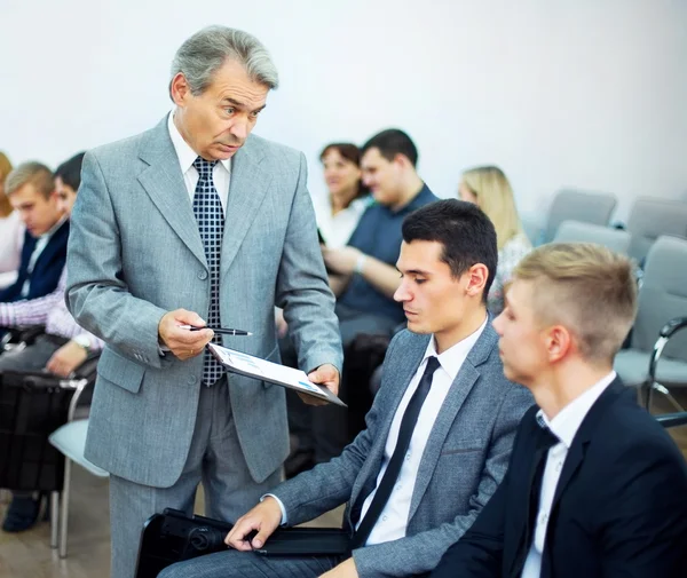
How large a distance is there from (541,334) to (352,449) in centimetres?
68

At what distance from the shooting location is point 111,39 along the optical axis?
4.23 meters

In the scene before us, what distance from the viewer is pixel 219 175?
204cm

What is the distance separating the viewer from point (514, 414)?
1757 millimetres

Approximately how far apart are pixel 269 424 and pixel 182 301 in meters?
0.36

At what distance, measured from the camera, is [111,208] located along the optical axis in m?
1.94

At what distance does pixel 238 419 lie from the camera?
6.66ft

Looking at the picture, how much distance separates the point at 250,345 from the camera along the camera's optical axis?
6.67 feet

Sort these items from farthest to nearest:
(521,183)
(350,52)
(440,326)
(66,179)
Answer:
(521,183) → (350,52) → (66,179) → (440,326)

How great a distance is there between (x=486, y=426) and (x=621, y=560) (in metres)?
0.48

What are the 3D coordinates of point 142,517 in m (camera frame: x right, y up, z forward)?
(-0.43, -0.49, 2.03)

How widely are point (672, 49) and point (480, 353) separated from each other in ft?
17.8

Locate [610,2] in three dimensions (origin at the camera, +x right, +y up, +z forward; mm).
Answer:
(1739, 1862, 6105)

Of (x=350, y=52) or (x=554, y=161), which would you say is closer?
(x=350, y=52)

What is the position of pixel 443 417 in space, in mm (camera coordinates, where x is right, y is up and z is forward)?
(190, -243, 1780)

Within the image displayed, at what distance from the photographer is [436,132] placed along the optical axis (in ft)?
18.0

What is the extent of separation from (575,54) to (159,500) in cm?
484

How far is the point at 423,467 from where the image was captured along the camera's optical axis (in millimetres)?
1774

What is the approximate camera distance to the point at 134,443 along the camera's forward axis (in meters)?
2.01

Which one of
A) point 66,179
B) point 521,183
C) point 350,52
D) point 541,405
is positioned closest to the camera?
point 541,405

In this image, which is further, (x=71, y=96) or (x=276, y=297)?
(x=71, y=96)

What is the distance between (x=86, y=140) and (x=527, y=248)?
206 cm

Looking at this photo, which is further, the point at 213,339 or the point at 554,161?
the point at 554,161
